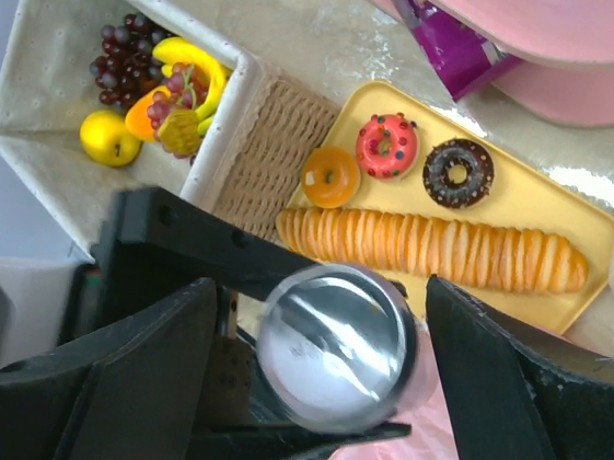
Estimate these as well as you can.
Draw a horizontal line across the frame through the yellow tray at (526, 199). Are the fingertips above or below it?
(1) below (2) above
1
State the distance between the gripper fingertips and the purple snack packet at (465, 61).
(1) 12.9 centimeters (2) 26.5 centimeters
2
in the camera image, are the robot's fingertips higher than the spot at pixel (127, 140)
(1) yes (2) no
2
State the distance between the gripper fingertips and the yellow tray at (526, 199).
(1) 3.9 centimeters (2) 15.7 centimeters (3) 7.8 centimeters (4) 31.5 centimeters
4
